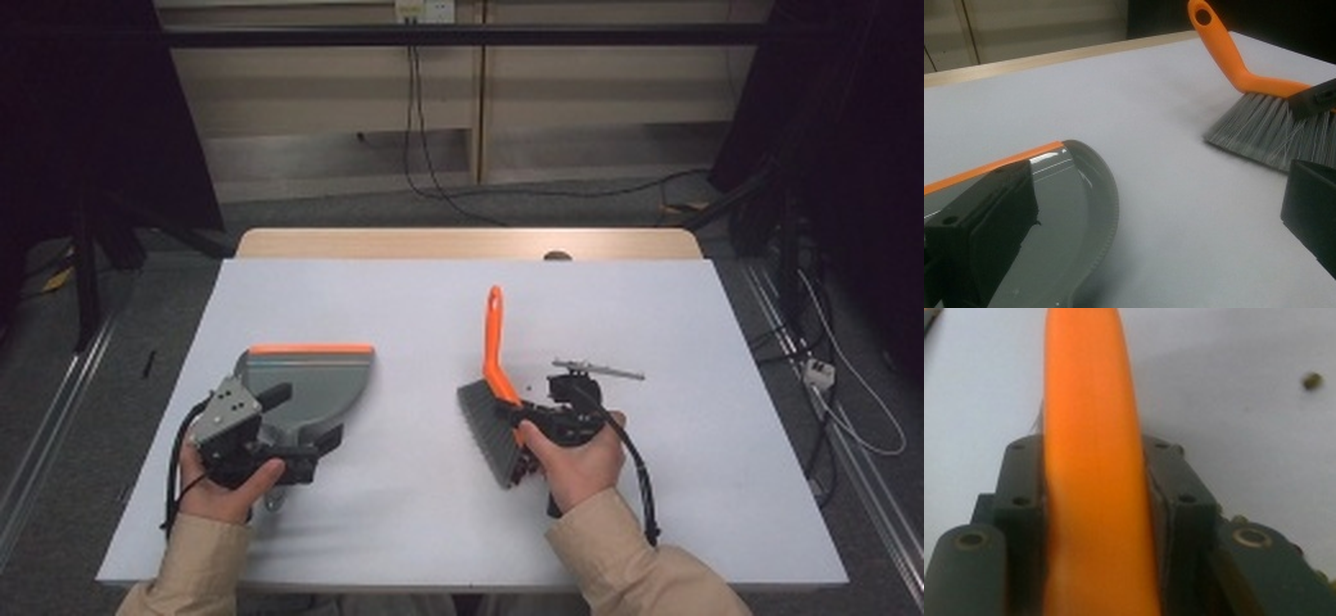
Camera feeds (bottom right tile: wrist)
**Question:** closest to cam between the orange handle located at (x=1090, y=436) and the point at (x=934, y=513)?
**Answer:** the orange handle located at (x=1090, y=436)

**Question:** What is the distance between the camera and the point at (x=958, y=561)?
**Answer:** around 6.2 cm

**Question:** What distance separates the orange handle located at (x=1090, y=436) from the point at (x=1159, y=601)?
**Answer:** around 3.2 cm

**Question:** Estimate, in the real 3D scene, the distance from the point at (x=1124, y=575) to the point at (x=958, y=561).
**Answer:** around 2.9 cm

